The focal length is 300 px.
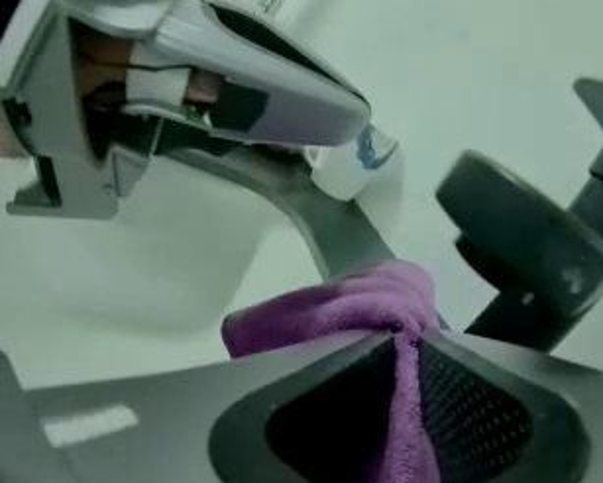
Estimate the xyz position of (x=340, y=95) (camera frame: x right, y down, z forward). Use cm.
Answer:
(1.5, -6.5, 12.3)

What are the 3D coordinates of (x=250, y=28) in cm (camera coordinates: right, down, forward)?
(-3.2, -9.9, 12.6)

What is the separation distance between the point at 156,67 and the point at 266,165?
229mm

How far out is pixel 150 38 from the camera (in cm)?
8.0

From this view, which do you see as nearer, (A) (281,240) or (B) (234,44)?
(B) (234,44)

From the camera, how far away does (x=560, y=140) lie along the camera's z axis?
160 millimetres

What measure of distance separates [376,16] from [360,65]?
12.0cm

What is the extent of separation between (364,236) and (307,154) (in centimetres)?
11.5

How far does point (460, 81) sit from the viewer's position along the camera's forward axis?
25.6 cm

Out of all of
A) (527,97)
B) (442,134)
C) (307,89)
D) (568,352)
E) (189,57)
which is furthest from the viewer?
(442,134)

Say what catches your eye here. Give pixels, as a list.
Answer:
- faucet (566, 228)

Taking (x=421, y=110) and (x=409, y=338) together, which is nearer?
(x=409, y=338)

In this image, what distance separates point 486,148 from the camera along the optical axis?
0.731ft

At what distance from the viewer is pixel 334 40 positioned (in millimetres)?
537

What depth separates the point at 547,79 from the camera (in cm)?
17.0

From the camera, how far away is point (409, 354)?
0.113 metres

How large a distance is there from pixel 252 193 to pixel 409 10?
14.82 inches

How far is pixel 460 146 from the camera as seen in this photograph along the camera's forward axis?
0.248 m
